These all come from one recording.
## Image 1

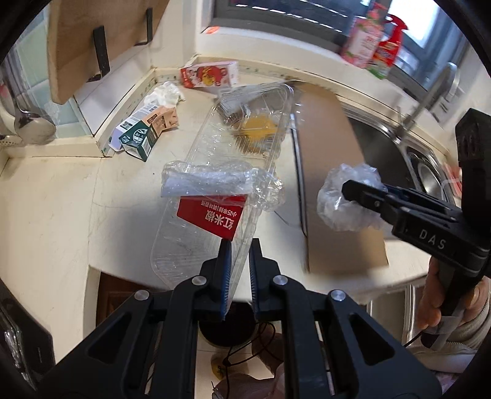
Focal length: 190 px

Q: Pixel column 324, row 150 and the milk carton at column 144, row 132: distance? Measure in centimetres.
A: ~33.2 cm
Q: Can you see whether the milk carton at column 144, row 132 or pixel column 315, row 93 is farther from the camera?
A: Looks like pixel column 315, row 93.
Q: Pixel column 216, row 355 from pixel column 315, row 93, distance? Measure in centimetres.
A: My estimate is 124.9 cm.
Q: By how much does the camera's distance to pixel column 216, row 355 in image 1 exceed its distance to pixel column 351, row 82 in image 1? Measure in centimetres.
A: It's 28.7 cm farther away.
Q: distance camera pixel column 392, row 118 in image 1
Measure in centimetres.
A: 53.6 cm, roughly.
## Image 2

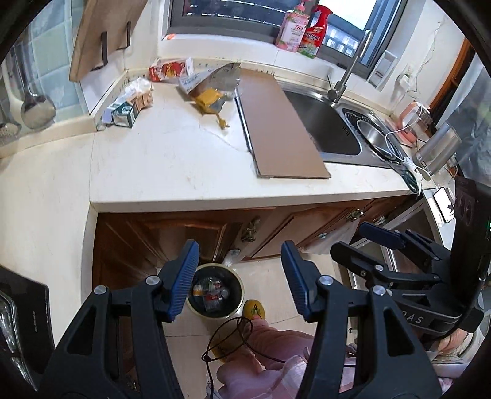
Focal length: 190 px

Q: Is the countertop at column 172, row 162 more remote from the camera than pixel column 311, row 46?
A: nope
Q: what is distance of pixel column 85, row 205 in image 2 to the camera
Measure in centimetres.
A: Depth: 24.1 cm.
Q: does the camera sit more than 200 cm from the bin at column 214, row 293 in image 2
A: nope
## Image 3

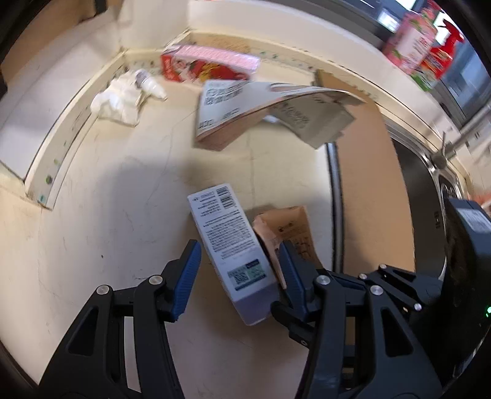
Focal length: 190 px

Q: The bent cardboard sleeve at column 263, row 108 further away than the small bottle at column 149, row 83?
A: nope
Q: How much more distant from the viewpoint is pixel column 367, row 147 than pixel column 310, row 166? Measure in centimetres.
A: Something like 3.4 cm.
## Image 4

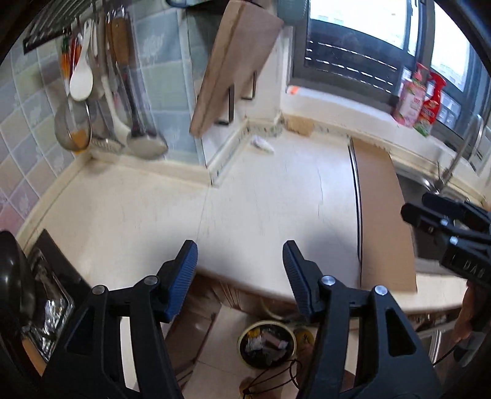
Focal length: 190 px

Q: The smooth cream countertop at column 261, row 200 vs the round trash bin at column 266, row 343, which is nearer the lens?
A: Going with the smooth cream countertop.
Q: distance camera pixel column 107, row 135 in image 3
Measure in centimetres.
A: Roughly 18.2 cm from the viewpoint.
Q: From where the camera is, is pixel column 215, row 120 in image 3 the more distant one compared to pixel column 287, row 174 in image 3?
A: nope
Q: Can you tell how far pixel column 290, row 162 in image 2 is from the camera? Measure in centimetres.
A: It's about 38.4 cm away.
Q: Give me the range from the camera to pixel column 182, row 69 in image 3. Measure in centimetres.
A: It's 21.4 cm away.
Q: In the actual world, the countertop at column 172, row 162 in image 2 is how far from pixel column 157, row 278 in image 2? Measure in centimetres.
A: approx 28.0 cm
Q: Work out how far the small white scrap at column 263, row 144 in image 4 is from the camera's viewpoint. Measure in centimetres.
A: 53.2 cm, roughly.
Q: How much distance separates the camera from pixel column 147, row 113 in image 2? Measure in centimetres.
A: Roughly 38.4 cm from the viewpoint.
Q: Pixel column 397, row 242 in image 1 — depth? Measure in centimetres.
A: About 27.9 cm from the camera.
